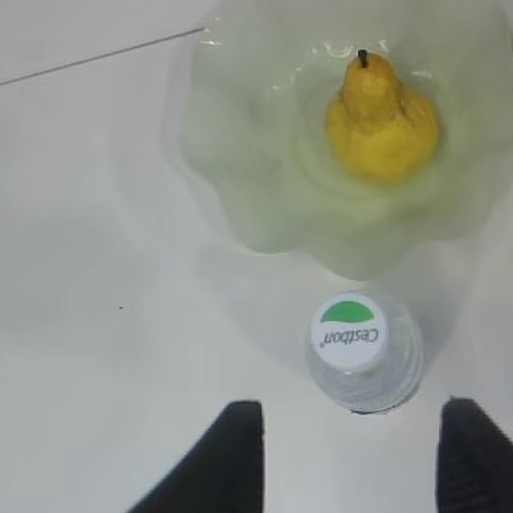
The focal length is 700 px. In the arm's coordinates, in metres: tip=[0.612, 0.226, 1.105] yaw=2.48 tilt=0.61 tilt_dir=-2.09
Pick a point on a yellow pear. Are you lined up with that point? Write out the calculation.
Yellow pear: pixel (381, 122)
Spot straight below the gripper: (391, 440)
Gap right in the picture ≈ -0.004 m
Gap up in the picture ≈ 0.182 m
Picture right, in the arm's axes = (cos(yaw), sin(yaw)) = (cos(2.48), sin(2.48)) = (-0.789, 0.614)
Picture up, in the arm's axes = (-sin(yaw), cos(yaw)) = (-0.614, -0.789)
Move = gap right * picture right + gap up * picture up = -0.004 * (-0.789, 0.614) + 0.182 * (-0.614, -0.789) = (-0.109, -0.146) m
Target = tip + move = (0.612, 0.226) + (-0.109, -0.146) = (0.503, 0.080) m
Distance to move = sqrt((-0.109)^2 + (-0.146)^2) = 0.182 m
Lined up (within 0.02 m)? 0.182 >= 0.02, so no
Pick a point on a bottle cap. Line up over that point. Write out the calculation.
Bottle cap: pixel (350, 331)
Spot straight below the gripper: (391, 440)
Gap right in the picture ≈ -0.013 m
Gap up in the picture ≈ 0.042 m
Picture right, in the arm's axes = (cos(yaw), sin(yaw)) = (cos(2.48), sin(2.48)) = (-0.789, 0.614)
Picture up, in the arm's axes = (-sin(yaw), cos(yaw)) = (-0.614, -0.789)
Move = gap right * picture right + gap up * picture up = -0.013 * (-0.789, 0.614) + 0.042 * (-0.614, -0.789) = (-0.016, -0.041) m
Target = tip + move = (0.612, 0.226) + (-0.016, -0.041) = (0.596, 0.185) m
Distance to move = sqrt((-0.016)^2 + (-0.041)^2) = 0.044 m
Lined up before moving (within 0.02 m)? 0.044 >= 0.02, so no
